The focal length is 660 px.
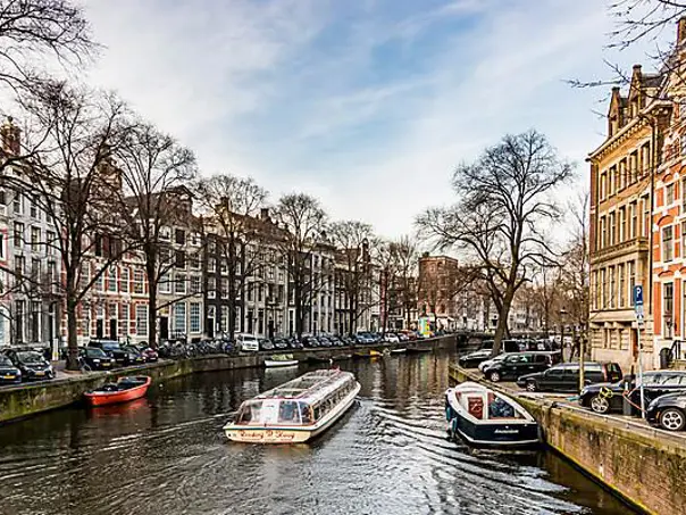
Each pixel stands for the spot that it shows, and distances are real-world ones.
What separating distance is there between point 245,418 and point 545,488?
10.7m

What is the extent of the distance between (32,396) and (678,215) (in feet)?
102

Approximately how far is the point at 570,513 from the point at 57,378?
2651cm

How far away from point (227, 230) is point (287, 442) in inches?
1560

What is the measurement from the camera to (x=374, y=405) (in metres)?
34.2

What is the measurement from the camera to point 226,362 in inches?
2114

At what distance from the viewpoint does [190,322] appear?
7111 cm

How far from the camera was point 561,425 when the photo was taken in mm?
20726

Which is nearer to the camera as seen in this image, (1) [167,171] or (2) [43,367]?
(2) [43,367]

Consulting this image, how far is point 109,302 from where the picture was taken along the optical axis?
201 feet

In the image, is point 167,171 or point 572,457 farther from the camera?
point 167,171

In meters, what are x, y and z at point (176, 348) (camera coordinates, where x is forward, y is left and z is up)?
(51.23, 12.93, -7.06)

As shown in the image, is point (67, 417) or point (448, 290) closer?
point (67, 417)

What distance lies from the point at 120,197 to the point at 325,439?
1788cm

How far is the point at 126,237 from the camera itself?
37.5m

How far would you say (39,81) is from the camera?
833 inches

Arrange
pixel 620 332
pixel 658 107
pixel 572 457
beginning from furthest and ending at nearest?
pixel 620 332, pixel 572 457, pixel 658 107

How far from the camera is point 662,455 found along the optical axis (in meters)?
13.5

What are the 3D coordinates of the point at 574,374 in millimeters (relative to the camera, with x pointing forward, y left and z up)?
(28724, -10137, -5131)

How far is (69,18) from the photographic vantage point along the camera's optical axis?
20.5 meters

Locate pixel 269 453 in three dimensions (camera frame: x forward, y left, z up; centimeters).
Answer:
(2170, 241, -644)

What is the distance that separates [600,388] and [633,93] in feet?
43.2

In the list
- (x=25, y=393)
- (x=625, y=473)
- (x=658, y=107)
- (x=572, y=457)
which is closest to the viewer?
(x=658, y=107)
